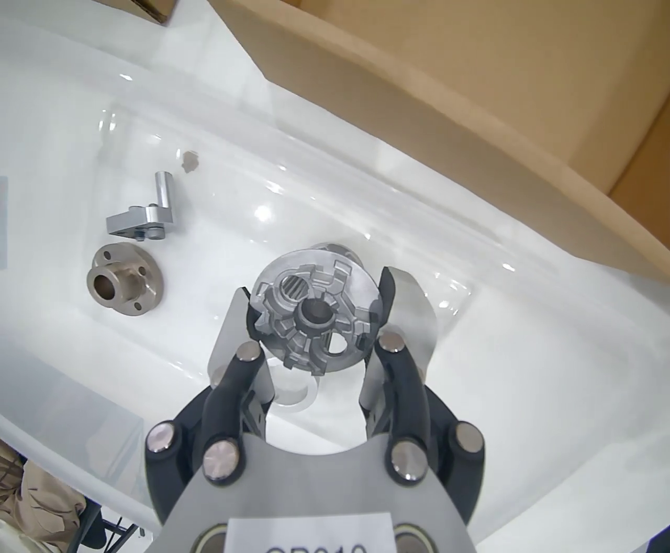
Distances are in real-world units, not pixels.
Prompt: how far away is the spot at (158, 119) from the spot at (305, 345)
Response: approx. 16.9 cm

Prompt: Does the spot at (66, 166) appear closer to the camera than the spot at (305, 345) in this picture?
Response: no

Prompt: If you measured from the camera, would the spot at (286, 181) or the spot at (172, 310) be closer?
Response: the spot at (286, 181)

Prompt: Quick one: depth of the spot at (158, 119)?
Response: approx. 15.6 cm

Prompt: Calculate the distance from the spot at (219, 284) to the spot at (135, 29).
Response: approx. 17.1 cm

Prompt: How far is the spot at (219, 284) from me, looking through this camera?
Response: approx. 18.7 cm

